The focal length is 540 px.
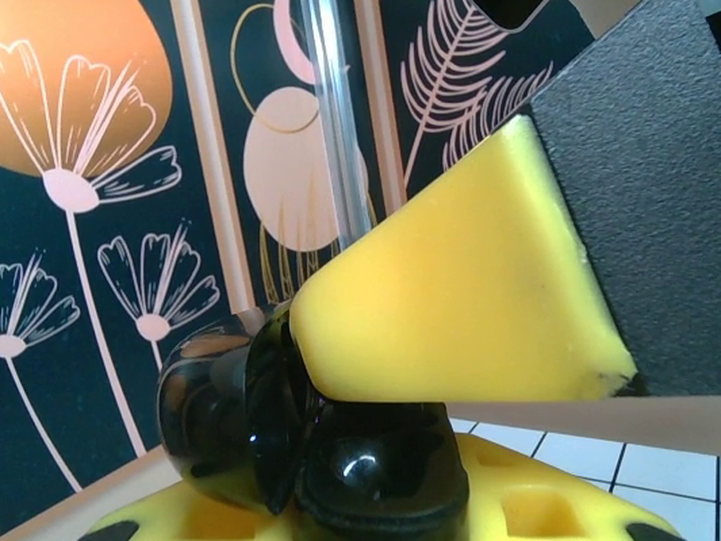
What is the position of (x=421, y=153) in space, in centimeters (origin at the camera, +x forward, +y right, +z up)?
(82.3, 9.4, 18.0)

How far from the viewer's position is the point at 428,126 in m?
0.806

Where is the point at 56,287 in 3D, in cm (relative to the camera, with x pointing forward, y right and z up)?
(53.0, -29.9, -1.7)

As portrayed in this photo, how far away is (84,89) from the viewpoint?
0.557 m

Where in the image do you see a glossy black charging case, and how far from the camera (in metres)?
(351, 475), 0.065 metres

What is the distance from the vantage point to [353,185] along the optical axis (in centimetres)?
88.7

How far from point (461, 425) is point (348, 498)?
2.496 ft

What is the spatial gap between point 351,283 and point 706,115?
4.9 cm

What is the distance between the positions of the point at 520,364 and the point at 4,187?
0.561 metres

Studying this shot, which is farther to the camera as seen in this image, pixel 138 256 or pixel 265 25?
pixel 265 25

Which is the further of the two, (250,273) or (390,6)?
(390,6)

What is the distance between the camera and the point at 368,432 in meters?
0.074

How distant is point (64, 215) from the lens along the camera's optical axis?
53.8 centimetres

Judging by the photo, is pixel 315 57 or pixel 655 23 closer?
pixel 655 23

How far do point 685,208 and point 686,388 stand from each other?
2.1cm

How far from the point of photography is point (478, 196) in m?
0.062

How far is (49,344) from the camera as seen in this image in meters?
0.523

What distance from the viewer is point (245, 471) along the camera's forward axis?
2.42 inches
